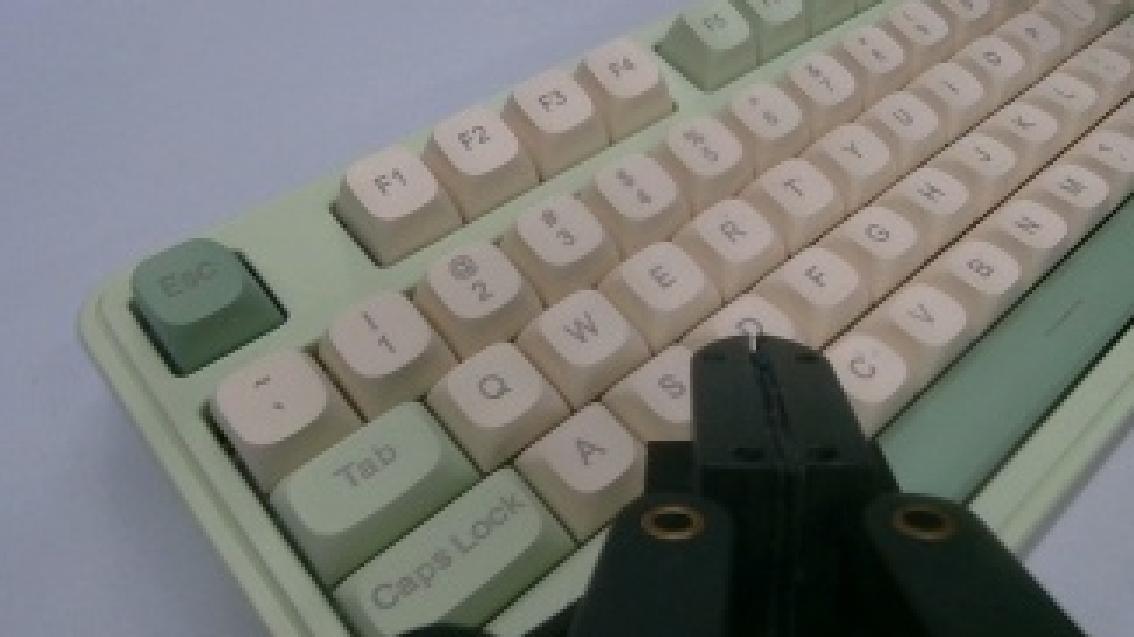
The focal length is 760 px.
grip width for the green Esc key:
1.9 centimeters
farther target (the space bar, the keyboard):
The keyboard
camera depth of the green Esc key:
12.5 centimeters
